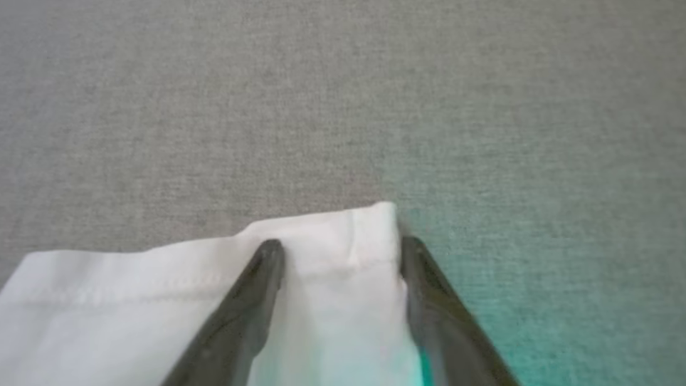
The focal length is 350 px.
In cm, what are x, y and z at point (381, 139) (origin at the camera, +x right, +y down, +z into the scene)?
(1.2, -1.7, 11.2)

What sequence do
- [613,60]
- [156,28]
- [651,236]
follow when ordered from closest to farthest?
1. [651,236]
2. [613,60]
3. [156,28]

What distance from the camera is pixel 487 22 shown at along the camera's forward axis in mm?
131

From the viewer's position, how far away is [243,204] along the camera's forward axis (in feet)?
0.345

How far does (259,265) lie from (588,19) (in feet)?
0.463

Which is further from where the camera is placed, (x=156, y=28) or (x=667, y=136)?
(x=156, y=28)

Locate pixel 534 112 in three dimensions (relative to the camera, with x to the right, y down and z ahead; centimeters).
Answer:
(6.0, -2.5, 11.3)

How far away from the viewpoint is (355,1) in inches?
5.60

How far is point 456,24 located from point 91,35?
14.9 cm

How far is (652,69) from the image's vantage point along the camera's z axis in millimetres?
117

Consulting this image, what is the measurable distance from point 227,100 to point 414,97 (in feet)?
0.212

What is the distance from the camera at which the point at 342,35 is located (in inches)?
5.29

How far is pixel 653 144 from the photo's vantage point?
105 mm

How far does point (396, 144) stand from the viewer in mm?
111

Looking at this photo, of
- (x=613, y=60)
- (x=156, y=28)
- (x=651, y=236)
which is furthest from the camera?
(x=156, y=28)

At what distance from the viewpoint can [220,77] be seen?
130mm

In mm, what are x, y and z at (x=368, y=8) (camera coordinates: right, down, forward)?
(10, -70, 140)

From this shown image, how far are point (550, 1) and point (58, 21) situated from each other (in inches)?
8.06

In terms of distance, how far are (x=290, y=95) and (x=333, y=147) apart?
0.027m

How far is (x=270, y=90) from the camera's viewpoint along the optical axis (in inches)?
4.94

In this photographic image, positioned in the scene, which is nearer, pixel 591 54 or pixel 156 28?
pixel 591 54

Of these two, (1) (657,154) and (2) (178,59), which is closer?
(1) (657,154)

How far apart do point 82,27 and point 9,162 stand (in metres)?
0.068
